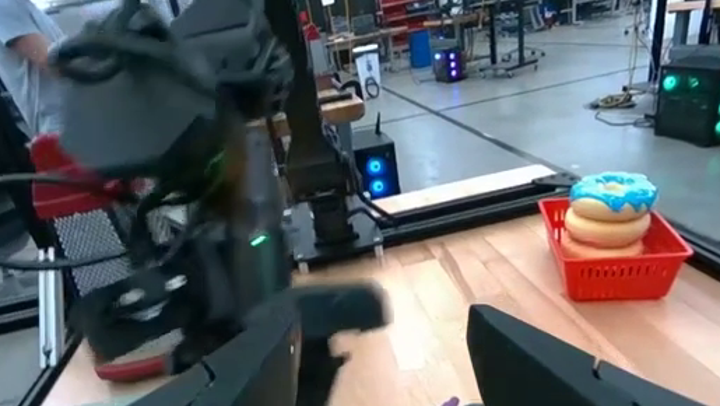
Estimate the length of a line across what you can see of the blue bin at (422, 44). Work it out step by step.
Actual size ≈ 37.8 cm
Edge pixels: (420, 31), (420, 67)
Size in pixels = 67 - 31 = 36 px
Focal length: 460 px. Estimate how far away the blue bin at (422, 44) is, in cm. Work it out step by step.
Depth = focal length * actual size / size in pixels = 460 * 37.8 / 36 = 483.0 cm
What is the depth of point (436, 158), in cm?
331.7
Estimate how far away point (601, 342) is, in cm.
40.8
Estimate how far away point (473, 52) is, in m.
5.15
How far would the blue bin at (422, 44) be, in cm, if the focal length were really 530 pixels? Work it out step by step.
Depth = focal length * actual size / size in pixels = 530 * 37.8 / 36 = 556.5 cm
